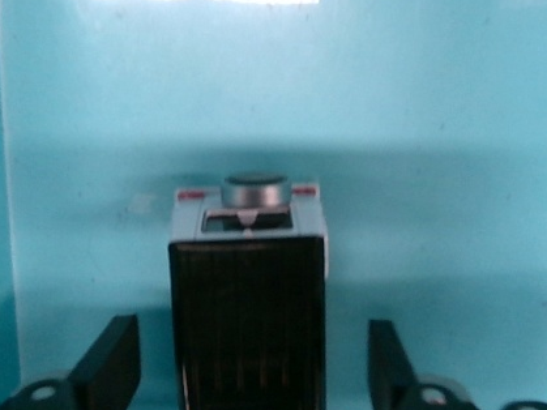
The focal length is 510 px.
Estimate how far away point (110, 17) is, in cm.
17.5
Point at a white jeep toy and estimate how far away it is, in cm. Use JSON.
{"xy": [251, 345], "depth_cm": 14.3}
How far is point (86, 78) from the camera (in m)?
0.177
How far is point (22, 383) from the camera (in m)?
0.190
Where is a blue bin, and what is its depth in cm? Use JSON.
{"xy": [287, 64], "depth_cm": 18.2}
